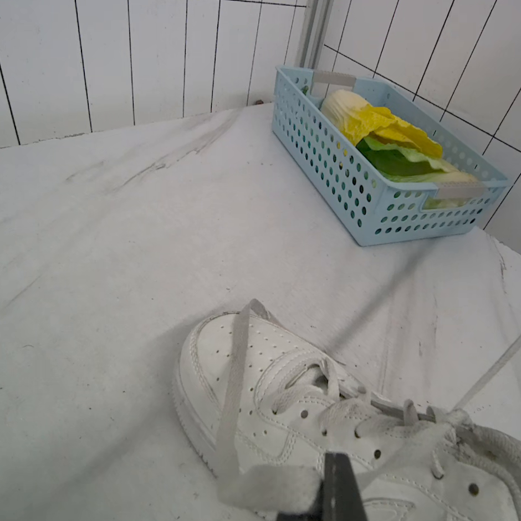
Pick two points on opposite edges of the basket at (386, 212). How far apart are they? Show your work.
Physical size ≈ 30.3 cm
Edge pixels: (275, 87), (463, 233)
Size in pixels = √((463 - 275)² + (233 - 87)²) = 238 px
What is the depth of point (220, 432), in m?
0.20
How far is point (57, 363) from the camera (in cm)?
23.3
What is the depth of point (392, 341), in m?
0.33
